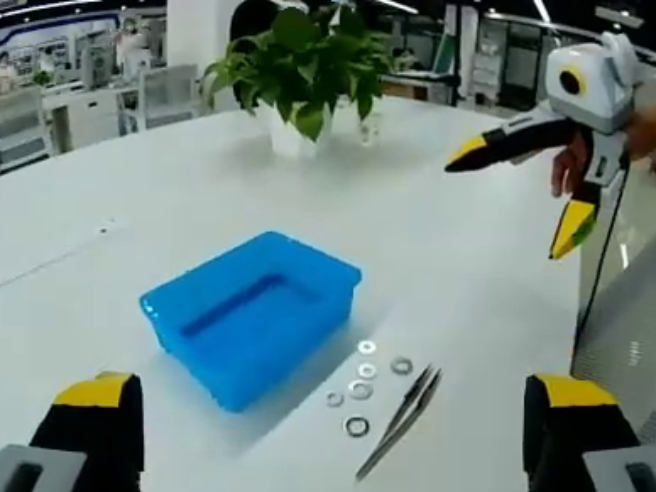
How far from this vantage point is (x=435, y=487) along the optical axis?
19.7 centimetres

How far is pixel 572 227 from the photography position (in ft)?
0.758

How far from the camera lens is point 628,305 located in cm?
28.0

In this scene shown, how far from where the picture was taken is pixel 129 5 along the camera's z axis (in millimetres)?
3940

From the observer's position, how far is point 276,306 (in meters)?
0.354

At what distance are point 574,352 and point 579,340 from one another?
0.045m

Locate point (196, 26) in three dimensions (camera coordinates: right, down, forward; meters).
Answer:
(-1.289, -2.107, 2.832)

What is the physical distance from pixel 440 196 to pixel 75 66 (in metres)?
5.576

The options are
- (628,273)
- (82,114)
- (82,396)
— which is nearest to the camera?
(82,396)

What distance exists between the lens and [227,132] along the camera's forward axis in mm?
973

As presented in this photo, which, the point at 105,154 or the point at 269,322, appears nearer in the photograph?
the point at 269,322

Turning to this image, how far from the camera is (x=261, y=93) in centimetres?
62.6

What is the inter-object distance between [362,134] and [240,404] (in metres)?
0.760

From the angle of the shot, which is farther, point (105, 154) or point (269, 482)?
point (105, 154)

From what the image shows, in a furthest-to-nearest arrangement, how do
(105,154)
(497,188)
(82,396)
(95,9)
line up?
(95,9), (105,154), (497,188), (82,396)

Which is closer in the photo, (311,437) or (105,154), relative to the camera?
(311,437)

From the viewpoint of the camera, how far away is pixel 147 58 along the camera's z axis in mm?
2891

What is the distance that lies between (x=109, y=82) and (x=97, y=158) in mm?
2687

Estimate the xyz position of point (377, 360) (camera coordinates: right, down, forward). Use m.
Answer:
(0.043, 0.102, 0.302)

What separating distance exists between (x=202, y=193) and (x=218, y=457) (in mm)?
471

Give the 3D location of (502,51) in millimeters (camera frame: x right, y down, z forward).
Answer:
(2860, -3118, 4694)

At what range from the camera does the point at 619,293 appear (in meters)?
0.302

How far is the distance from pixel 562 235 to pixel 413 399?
17.5 cm
